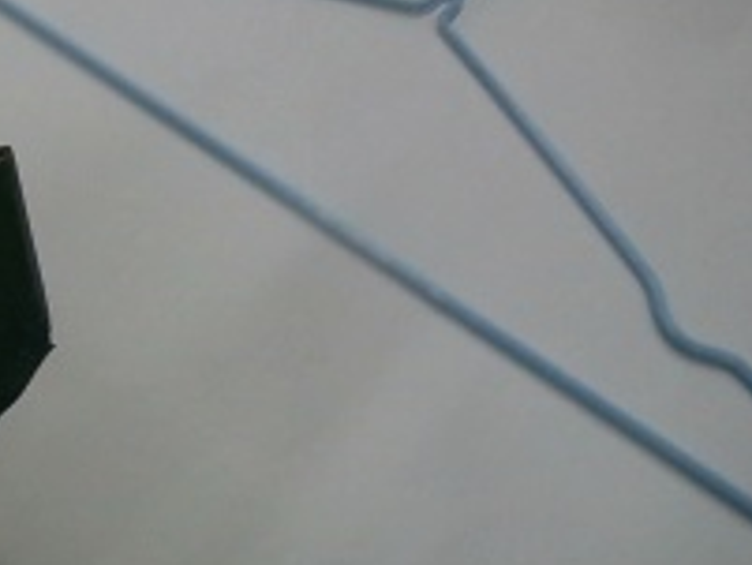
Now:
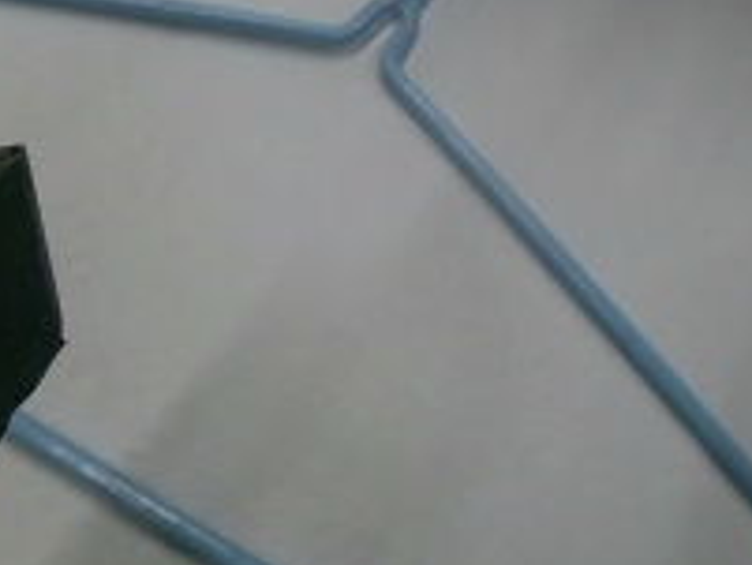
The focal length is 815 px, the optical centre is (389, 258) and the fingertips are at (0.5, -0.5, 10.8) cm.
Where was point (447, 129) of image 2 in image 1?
[473, 58]
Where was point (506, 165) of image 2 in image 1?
[506, 80]
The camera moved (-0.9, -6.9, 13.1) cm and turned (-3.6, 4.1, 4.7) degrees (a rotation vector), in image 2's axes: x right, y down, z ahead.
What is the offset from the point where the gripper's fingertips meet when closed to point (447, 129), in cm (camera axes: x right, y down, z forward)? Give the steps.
Match in image 1: (473, 58)
Lens distortion: small
With the camera's turn undone = (473, 58) rotated by (3.6, -4.1, -4.7) degrees = (396, 0)
Disparity in y = 0 - 129 = -129 px
Pixels from centre = 0 - 258 = -258 px
Depth = (focal length × move down - pixels from centre × move ahead) / disparity = (815 × (-6.9) - (-258) × 13.1) / (-129) = (-5623.5 - (-3379.8)) / (-129) = -2243.7 / (-129) = 17.4 cm
Right of the camera = (x - centre x) × depth / focal length = (447 - 389) × 17.4 / 815 = 1.2 cm
Down from the camera = (y - centre y) × depth / focal length = (129 - 258) × 17.4 / 815 = -2.8 cm
From the fingertips = (right, down, depth) - fingertips = (1.2, -2.8, 17.4) - (0.5, -0.5, 10.8) = (0.7, -2.3, 6.6) cm
Would closing now pinch that exact spot? no
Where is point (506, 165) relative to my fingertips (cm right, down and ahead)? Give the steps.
Match in image 1: (506, 80)
Lens distortion: small
With the camera's turn undone = (506, 80) rotated by (3.6, -4.1, -4.7) degrees = (431, 20)
Disparity in y = 20 - 165 = -145 px
Pixels from centre = 20 - 258 = -238 px
Depth = (focal length × move down - pixels from centre × move ahead) / disparity = (815 × (-6.9) - (-238) × 13.1) / (-145) = (-5623.5 - (-3117.8)) / (-145) = -2505.7 / (-145) = 17.3 cm
Right of the camera = (x - centre x) × depth / focal length = (506 - 389) × 17.3 / 815 = 2.5 cm
Down from the camera = (y - centre y) × depth / focal length = (165 - 258) × 17.3 / 815 = -2.0 cm
From the fingertips = (right, down, depth) - fingertips = (2.5, -2.0, 17.3) - (0.5, -0.5, 10.8) = (2.0, -1.5, 6.5) cm
Would closing now pinch that exact spot? no
